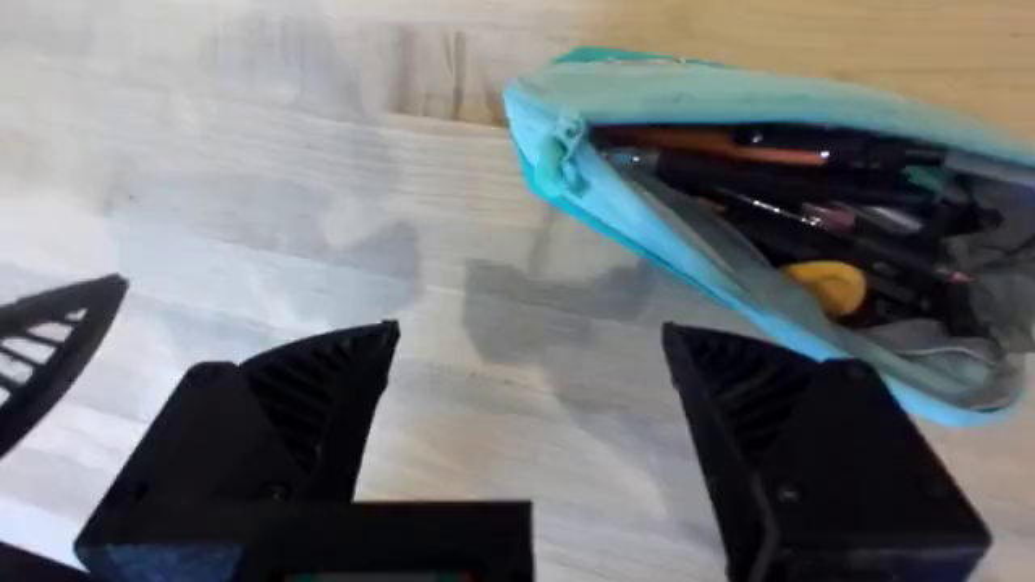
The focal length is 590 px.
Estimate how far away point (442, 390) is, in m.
0.346
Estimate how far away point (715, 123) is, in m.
0.217
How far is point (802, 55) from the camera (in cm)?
27.5
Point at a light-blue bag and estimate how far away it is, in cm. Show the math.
Pixel: (710, 243)
Opposite edges: (738, 313), (822, 79)
Size in the image = sqrt((822 - 738)^2 + (313 - 79)^2) = 249 px
Physical size: about 8.7 cm
Distance = focal length * physical size / size in the image = 590 * 8.7 / 249 = 20.6 cm
